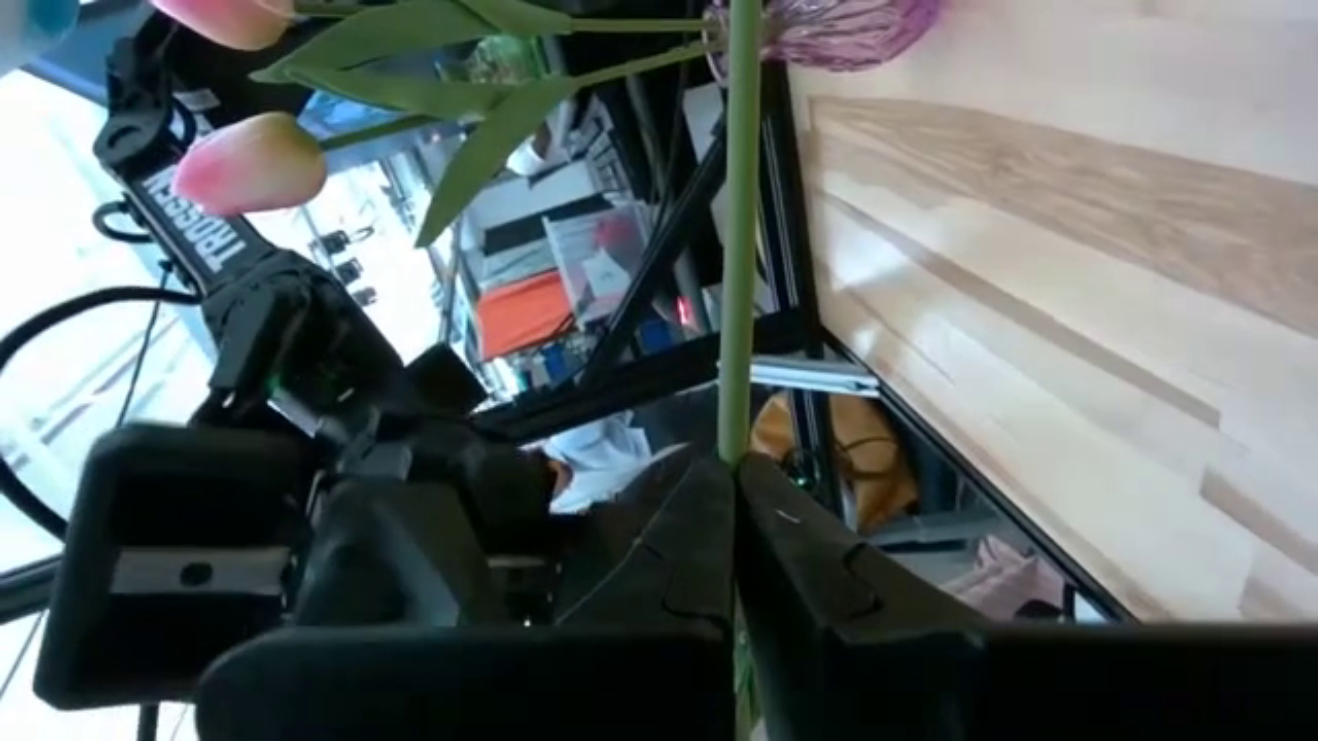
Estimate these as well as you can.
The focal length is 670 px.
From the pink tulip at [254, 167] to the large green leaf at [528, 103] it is 103 millimeters.
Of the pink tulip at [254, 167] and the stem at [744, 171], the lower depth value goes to the stem.
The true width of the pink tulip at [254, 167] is 28 millimeters.
